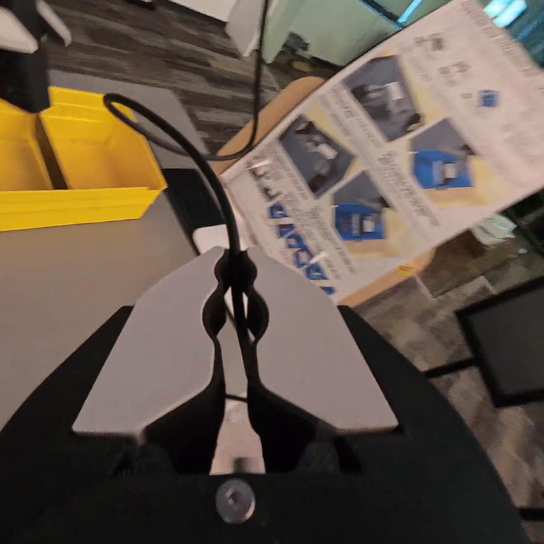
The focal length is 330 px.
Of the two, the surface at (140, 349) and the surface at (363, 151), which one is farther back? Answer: surface at (363, 151)
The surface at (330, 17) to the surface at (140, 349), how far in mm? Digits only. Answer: 4864
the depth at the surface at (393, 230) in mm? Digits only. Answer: 464
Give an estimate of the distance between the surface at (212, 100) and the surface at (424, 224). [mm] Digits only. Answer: 2397
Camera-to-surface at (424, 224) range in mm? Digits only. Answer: 451
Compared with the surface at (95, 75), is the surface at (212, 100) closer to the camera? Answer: no
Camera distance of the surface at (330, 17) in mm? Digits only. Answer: 3888
